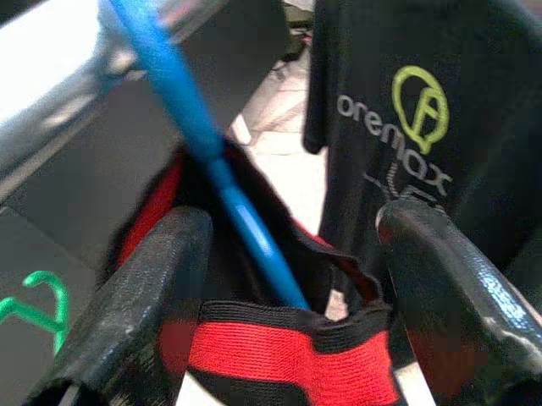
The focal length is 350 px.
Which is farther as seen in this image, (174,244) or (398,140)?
(398,140)

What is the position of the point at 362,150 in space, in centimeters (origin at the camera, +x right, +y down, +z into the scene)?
(11.6, -7.1, 45.2)

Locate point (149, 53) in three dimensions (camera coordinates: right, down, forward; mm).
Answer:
(-31, -37, 84)

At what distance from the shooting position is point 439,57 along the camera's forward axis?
0.961 feet

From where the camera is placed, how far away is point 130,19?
0.079m

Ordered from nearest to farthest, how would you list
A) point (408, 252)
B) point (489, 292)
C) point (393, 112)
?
1. point (489, 292)
2. point (408, 252)
3. point (393, 112)

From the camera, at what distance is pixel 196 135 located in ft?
0.383

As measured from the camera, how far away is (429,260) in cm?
7.5

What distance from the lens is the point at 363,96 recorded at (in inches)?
15.98

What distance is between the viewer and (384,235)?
96 millimetres

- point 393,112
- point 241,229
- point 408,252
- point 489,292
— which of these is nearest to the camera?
point 489,292

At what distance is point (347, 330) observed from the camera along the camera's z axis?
0.097 metres

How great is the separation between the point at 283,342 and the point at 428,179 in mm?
315

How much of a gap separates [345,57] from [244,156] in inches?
12.78

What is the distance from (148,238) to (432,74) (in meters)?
0.308

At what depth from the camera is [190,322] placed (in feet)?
0.236

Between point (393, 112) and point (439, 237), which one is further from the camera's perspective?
point (393, 112)

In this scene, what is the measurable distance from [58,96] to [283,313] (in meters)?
0.084

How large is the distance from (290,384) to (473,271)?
0.063 m

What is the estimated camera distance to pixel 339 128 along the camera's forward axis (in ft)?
1.574

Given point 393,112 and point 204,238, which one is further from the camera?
point 393,112

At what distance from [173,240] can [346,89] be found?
0.404 metres

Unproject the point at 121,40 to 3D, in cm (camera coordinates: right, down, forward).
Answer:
(-3.9, -4.2, 8.7)
